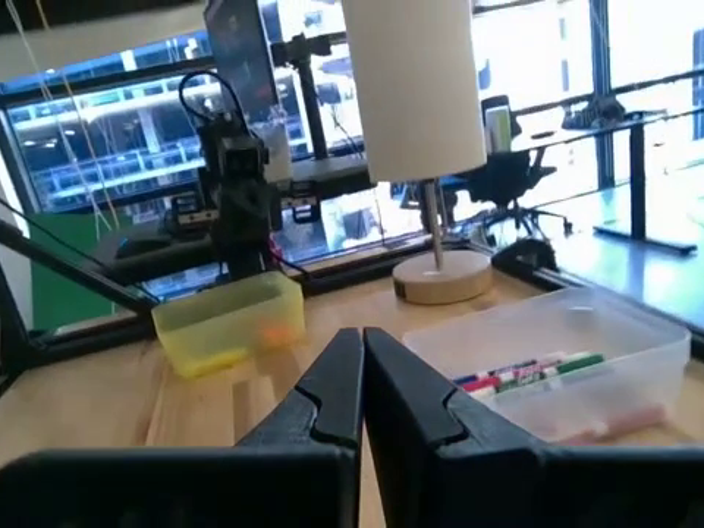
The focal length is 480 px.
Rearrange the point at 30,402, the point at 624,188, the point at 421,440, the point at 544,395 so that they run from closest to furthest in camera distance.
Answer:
the point at 421,440
the point at 544,395
the point at 30,402
the point at 624,188

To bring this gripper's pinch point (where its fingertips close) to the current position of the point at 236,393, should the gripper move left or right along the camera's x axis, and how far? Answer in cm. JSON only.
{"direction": "left", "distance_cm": 13.0}

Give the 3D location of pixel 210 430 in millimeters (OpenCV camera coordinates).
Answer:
(-138, 162, 452)

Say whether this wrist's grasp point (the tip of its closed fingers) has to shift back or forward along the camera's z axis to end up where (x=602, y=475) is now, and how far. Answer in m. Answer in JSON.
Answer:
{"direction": "back", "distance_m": 0.074}

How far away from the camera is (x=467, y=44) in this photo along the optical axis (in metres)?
0.572

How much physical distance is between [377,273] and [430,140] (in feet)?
0.910

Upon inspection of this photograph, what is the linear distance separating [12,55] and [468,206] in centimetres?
343.0

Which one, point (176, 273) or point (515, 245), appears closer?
point (515, 245)

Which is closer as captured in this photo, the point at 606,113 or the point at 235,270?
the point at 235,270

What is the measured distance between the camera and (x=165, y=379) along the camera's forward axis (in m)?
0.575

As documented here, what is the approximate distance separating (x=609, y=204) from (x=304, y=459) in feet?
14.863

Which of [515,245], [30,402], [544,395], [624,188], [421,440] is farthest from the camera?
[624,188]

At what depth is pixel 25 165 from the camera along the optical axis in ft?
10.840

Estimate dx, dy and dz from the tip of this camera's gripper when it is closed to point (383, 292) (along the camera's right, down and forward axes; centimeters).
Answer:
(4.3, 2.5, 61.6)

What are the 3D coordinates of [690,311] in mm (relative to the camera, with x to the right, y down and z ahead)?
(1584, 225, 2314)

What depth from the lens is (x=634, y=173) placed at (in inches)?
129.16

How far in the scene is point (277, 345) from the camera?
1.988 feet

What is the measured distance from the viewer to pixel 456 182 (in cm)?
358.7

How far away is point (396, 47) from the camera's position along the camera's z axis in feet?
1.824

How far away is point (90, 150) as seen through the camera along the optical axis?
133.13 inches

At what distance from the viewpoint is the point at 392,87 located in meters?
0.573

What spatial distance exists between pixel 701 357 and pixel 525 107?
3.882 meters

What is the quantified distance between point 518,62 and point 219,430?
4.061 m

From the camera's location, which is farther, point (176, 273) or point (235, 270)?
point (176, 273)

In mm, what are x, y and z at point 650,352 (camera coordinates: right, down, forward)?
(203, 61, 335)

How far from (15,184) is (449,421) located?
4034 mm

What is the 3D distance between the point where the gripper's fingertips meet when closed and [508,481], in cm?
7.0
